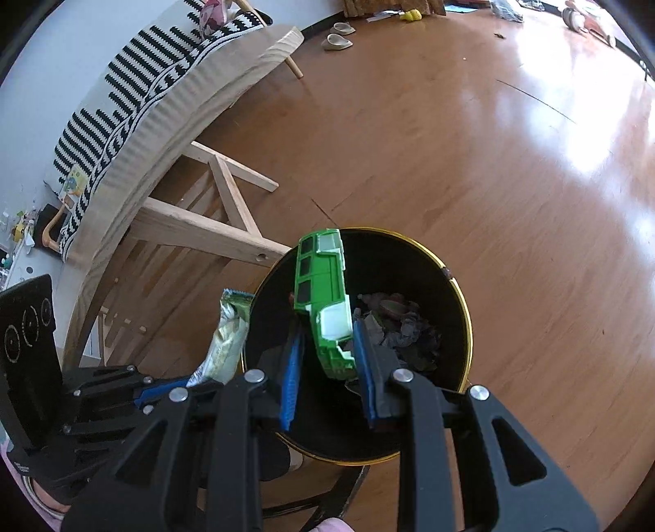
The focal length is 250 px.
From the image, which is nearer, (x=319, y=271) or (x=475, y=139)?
(x=319, y=271)

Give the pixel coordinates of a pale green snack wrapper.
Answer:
(227, 335)

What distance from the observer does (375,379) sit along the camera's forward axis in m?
0.075

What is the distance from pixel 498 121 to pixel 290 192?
26.70 inches

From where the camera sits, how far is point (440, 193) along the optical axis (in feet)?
1.734

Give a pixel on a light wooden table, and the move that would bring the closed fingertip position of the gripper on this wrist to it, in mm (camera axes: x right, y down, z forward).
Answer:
(172, 135), offset (-115, -133, 8)

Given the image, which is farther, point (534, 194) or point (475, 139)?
point (475, 139)

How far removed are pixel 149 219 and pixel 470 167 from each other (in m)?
0.658

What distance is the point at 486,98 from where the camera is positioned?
55.8 cm

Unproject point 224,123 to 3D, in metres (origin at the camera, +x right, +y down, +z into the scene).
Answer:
(-0.592, -0.821, 1.164)

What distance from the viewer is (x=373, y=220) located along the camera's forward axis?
0.574 m

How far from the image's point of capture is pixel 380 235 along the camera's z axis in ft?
0.820

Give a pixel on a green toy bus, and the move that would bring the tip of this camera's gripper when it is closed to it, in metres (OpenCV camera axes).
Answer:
[325,303], offset (-0.003, -0.021, -0.020)

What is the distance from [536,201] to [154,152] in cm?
67.6

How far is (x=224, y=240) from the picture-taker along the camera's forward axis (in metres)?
0.333

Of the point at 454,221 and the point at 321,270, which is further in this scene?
the point at 454,221

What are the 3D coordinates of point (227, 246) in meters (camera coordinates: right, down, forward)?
(-0.147, -0.032, 0.344)

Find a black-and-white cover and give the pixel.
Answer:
(135, 82)

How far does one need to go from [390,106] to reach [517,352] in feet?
2.598

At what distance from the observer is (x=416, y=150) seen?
59.5 centimetres

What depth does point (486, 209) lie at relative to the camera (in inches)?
18.49
